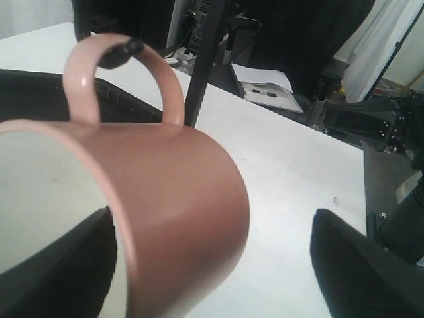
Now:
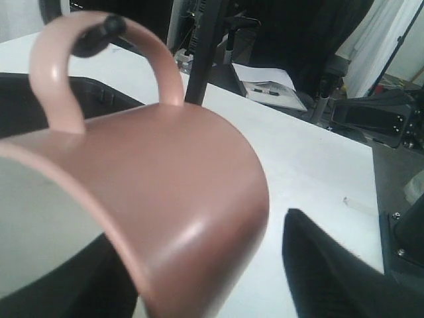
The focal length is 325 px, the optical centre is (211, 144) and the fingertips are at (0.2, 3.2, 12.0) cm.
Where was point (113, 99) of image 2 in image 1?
[119, 98]
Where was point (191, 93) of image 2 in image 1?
[191, 93]
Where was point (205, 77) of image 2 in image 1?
[205, 79]
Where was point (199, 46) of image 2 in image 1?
[201, 49]
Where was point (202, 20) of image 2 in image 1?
[204, 22]
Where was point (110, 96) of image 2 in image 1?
[116, 95]
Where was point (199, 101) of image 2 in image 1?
[198, 103]
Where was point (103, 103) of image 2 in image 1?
[109, 100]
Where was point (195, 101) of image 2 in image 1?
[195, 102]
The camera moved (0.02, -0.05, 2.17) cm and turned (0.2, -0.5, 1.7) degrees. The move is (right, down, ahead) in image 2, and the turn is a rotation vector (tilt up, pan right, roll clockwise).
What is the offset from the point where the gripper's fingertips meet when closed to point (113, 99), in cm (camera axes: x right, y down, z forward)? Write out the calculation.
Match in image 1: (119, 98)
Lens distortion: small
Corrected for the turn = (119, 98) rotated by (-0.2, 0.5, -1.7) degrees = (121, 102)
Shift in x = 121 - 113 = 8 px, too small to triangulate
Depth by eye ≈ 27.1 cm
Right of the camera = (x - centre x) · depth / focal length = (113 - 211) · 27.1 / 325 = -8.2 cm
Down from the camera = (y - centre y) · depth / focal length = (99 - 144) · 27.1 / 325 = -3.8 cm
Offset = (right, down, depth) - fingertips = (-8.2, -3.8, 27.1) - (0.2, 3.2, 12.0) = (-8.4, -7.0, 15.1) cm
Between the fingers? no
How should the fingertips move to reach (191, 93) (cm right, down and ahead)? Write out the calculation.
Match in image 1: (191, 93)
Lens distortion: small
Corrected for the turn = (191, 93) rotated by (-0.2, 0.5, -1.7) degrees = (192, 95)
Shift in y = 95 - 93 = 2 px, too small to triangulate
Depth by eye ≈ 22.8 cm
Right of the camera = (x - centre x) · depth / focal length = (191 - 211) · 22.8 / 325 = -1.4 cm
Down from the camera = (y - centre y) · depth / focal length = (93 - 144) · 22.8 / 325 = -3.6 cm
Offset = (right, down, depth) - fingertips = (-1.4, -3.6, 22.8) - (0.2, 3.2, 12.0) = (-1.6, -6.8, 10.8) cm
Between the fingers? no
